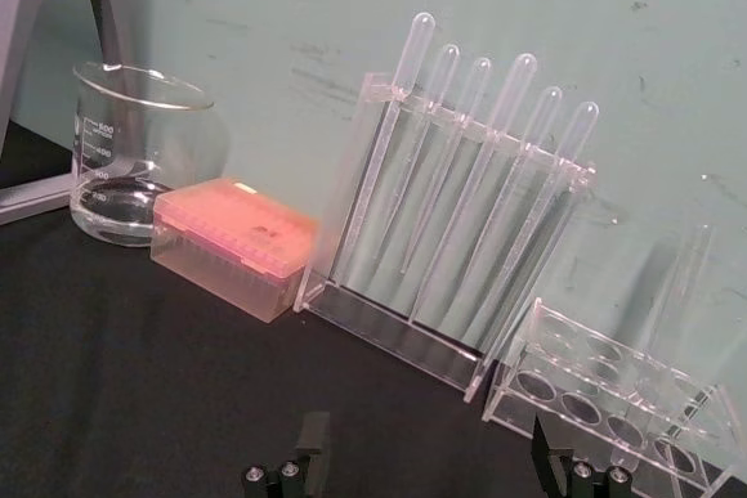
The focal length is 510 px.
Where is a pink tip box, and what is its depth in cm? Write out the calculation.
Pixel: (222, 234)
Edge pixels: (156, 201), (300, 276)
Apparent size = √((300 - 156)² + (276 - 201)²) = 162 px
Physical size ≈ 11.8 cm
Depth = focal length × physical size / apparent size = 510 × 11.8 / 162 = 37.1 cm
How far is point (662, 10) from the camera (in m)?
0.315
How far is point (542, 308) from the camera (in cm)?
41.0
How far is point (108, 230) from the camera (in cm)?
38.1
